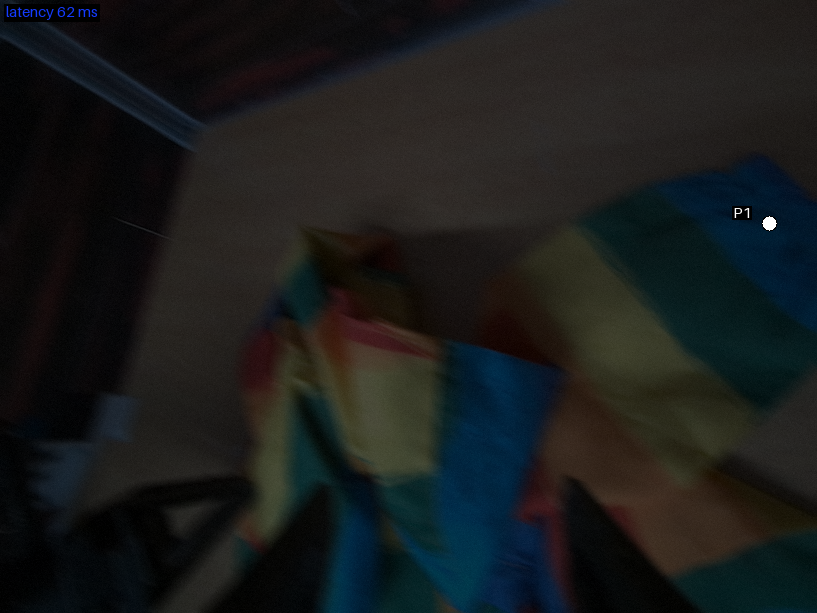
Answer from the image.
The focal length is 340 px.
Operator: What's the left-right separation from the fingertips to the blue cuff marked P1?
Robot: 20.7 cm to the right, approximately.
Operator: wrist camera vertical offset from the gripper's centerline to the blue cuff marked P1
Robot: 3.5 cm up in the tool frame.
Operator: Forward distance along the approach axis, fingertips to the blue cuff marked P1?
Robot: That'd be 15.2 cm.
